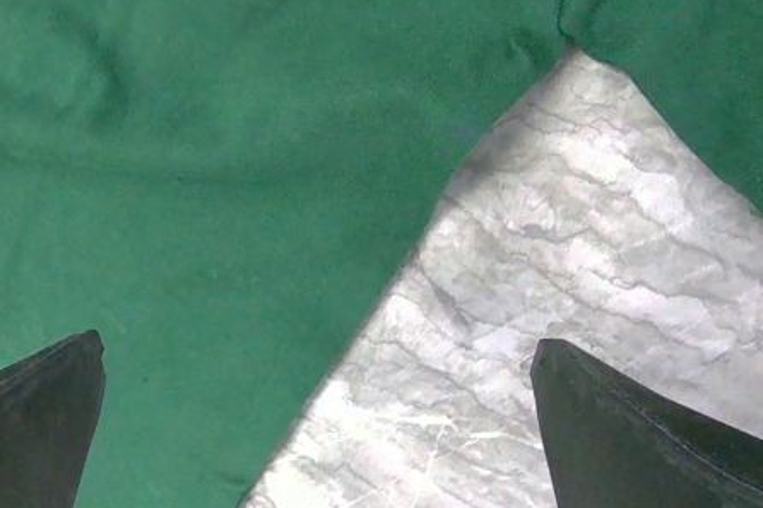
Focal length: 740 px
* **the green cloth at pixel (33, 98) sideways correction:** left 3.4 in
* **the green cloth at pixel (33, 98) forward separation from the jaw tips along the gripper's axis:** 3.8 in
